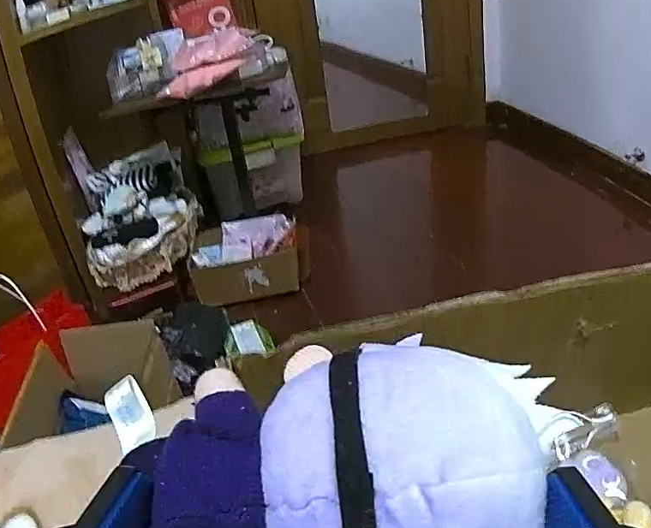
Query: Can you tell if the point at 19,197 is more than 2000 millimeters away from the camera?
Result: no
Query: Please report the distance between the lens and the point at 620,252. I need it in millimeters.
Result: 1244 millimeters
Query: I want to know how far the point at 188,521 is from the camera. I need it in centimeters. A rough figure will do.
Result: 9 centimeters
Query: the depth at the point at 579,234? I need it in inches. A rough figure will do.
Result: 53 inches
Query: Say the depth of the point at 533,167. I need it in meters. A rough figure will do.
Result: 1.71 meters
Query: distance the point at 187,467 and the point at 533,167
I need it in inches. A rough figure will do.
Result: 71 inches
